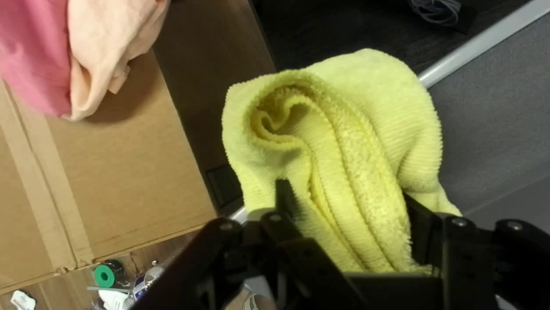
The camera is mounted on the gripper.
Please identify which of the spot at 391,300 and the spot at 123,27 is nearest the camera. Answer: the spot at 391,300
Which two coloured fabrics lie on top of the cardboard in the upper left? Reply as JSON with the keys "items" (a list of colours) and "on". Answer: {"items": ["pink", "peach"], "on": "cardboard"}
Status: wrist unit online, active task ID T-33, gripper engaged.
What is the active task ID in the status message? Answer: Task ID T-33
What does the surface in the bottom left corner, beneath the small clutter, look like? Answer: It looks like a brown wooden surface.
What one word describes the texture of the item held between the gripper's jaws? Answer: Fuzzy
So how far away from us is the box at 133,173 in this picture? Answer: roughly 0.311 m
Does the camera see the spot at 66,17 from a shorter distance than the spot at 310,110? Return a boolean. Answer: false
